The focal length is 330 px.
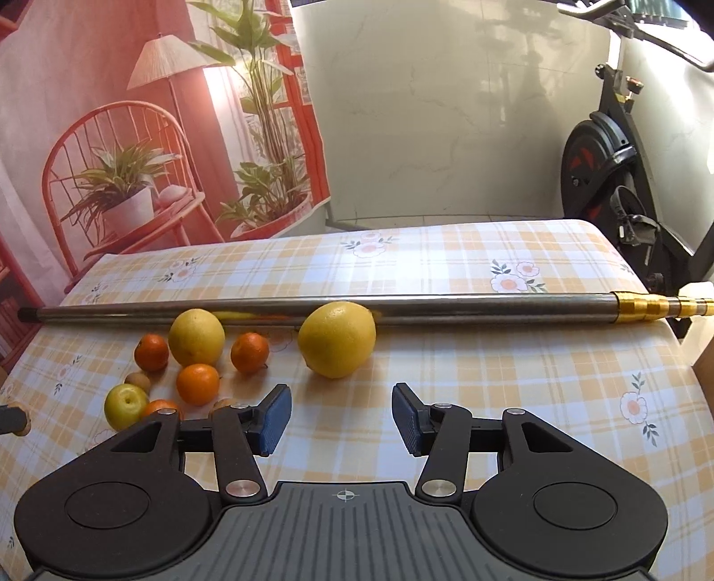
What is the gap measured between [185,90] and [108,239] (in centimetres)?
43.3

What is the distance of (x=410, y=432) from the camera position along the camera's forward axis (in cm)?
10.1

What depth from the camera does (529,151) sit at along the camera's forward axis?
1.084 meters

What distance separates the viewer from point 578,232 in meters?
0.363

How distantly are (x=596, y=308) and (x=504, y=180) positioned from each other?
1.190 meters

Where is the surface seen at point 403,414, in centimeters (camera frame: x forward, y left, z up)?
(11.4, -2.2, -3.6)

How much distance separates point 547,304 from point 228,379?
0.293 metres

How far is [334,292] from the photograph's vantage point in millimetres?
352

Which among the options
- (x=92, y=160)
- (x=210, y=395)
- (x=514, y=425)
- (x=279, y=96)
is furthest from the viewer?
(x=279, y=96)

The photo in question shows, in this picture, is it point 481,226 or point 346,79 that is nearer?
point 481,226

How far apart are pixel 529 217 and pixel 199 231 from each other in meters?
1.320

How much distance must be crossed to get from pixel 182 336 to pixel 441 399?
0.222 m

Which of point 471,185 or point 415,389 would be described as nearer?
point 415,389

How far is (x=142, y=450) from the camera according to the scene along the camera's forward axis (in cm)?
7.0

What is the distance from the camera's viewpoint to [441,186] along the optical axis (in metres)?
1.270

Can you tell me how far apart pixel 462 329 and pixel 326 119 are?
1151 millimetres

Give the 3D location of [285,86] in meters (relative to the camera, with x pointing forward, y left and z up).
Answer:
(0.889, 0.182, 0.734)

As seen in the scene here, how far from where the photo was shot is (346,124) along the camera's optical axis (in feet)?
3.761

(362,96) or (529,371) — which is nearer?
(529,371)

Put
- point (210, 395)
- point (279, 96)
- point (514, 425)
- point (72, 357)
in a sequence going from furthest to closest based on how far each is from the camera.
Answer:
point (279, 96), point (72, 357), point (210, 395), point (514, 425)

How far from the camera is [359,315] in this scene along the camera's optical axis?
0.829 ft

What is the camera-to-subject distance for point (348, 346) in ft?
0.800

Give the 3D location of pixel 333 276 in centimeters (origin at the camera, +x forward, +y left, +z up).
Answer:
(37.4, 0.9, 4.1)
